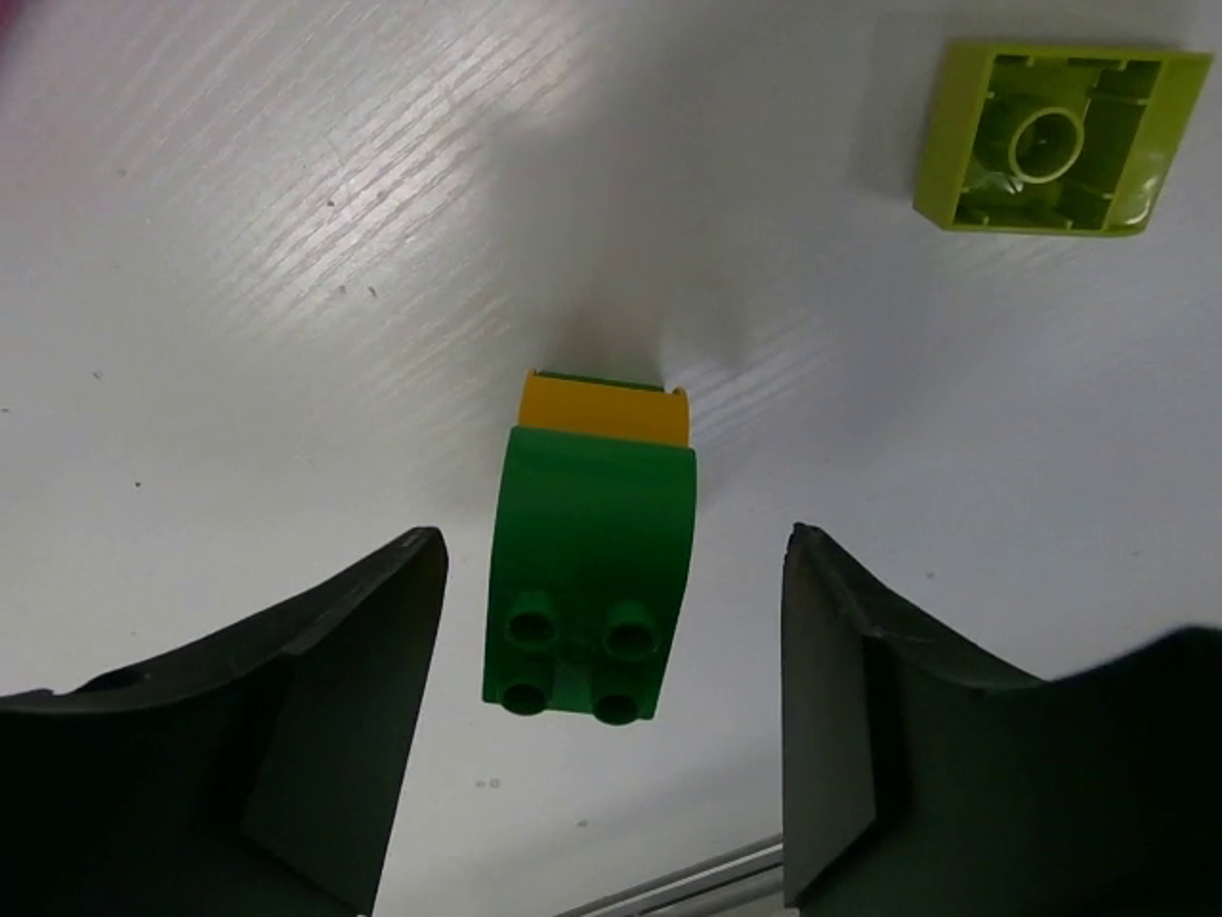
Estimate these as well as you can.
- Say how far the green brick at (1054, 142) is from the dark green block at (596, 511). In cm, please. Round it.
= 11
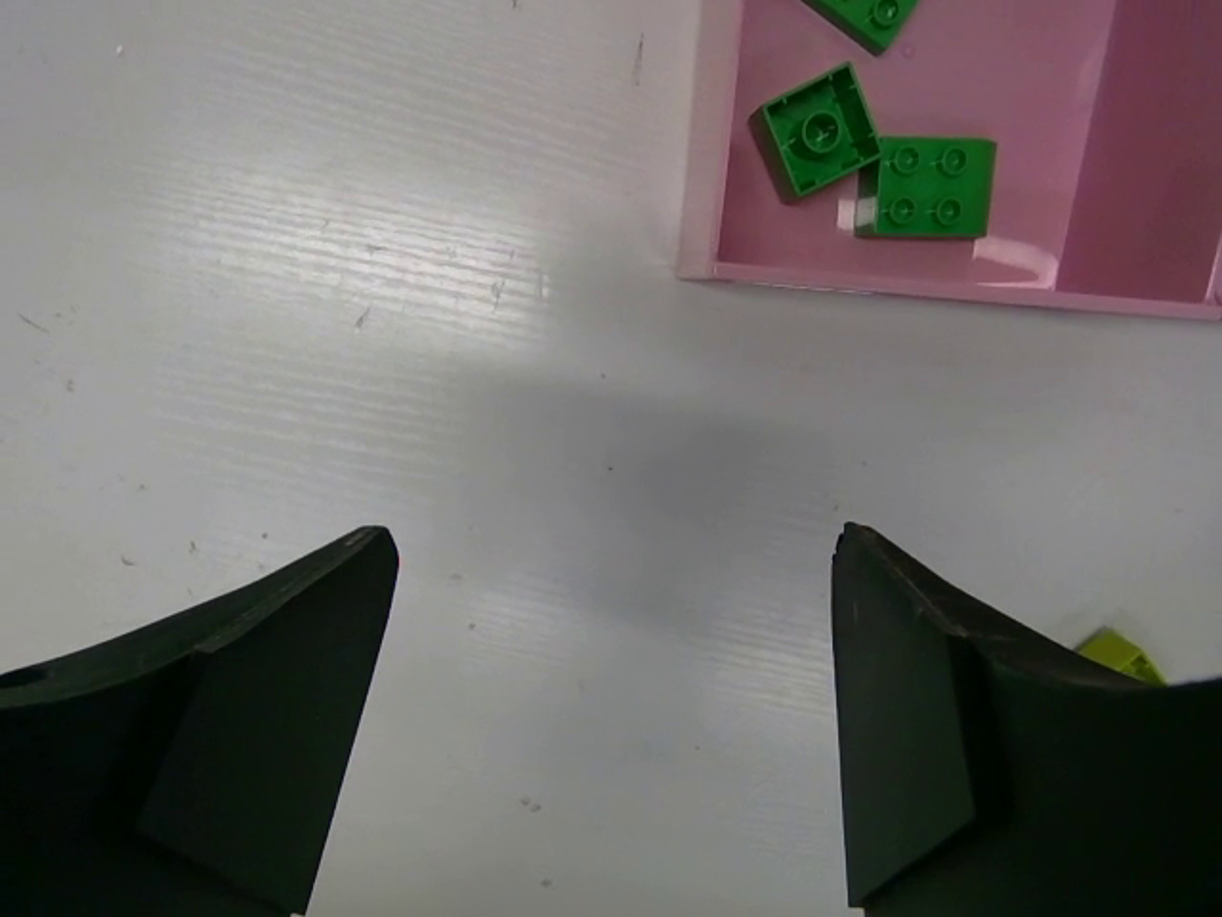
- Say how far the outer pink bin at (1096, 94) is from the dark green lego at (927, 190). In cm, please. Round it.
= 8
